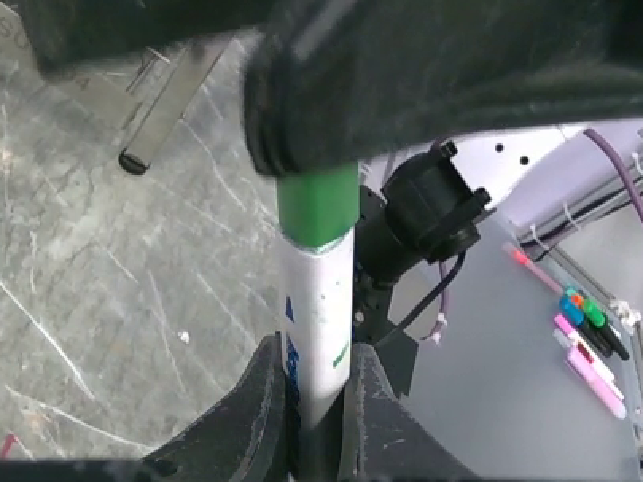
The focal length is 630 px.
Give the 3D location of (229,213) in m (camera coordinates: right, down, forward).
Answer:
(-0.078, -0.022, 0.541)

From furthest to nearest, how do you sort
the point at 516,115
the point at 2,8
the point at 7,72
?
the point at 7,72, the point at 2,8, the point at 516,115

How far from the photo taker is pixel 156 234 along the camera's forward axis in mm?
479

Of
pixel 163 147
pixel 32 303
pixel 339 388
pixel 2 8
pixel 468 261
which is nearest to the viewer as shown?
pixel 339 388

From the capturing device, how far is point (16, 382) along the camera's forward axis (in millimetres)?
356

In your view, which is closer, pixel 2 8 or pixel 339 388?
pixel 339 388

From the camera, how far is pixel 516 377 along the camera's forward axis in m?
0.68

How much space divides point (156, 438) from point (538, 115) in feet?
1.16

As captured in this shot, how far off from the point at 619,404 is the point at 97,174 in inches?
26.72

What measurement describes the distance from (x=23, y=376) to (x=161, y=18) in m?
0.33

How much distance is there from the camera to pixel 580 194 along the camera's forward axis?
0.83 metres

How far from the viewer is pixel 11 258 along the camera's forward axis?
1.303ft

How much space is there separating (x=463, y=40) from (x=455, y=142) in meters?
0.44

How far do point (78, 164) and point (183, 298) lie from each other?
12.5 centimetres

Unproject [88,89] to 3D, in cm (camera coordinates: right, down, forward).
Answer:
(-15.9, -10.3, 43.9)

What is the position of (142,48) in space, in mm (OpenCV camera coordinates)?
(-23, -25, 84)

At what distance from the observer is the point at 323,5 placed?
6.1cm

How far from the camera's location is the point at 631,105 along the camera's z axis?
98 mm

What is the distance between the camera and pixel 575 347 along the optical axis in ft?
2.53

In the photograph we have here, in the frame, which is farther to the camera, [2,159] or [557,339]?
[557,339]

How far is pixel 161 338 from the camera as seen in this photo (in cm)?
43.0

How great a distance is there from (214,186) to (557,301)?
1.745 ft

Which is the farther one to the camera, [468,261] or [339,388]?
[468,261]
